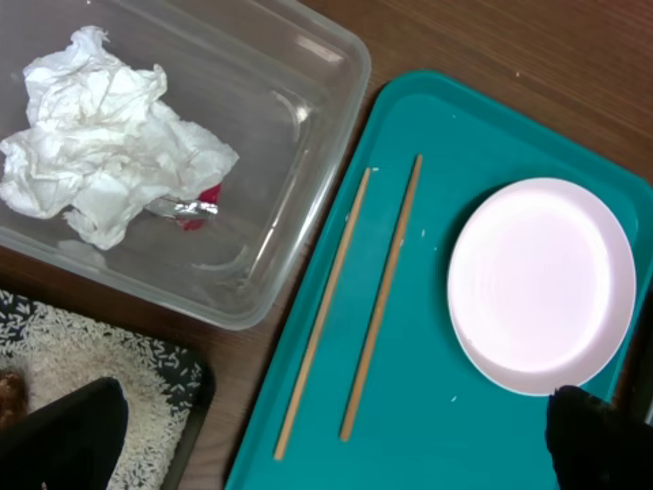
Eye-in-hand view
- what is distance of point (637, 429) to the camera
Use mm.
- about 70 mm
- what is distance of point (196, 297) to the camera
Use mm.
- about 330 mm
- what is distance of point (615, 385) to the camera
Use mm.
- about 403 mm
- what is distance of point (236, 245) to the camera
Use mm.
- about 343 mm
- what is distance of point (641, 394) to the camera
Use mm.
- about 402 mm
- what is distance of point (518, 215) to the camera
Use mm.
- about 389 mm
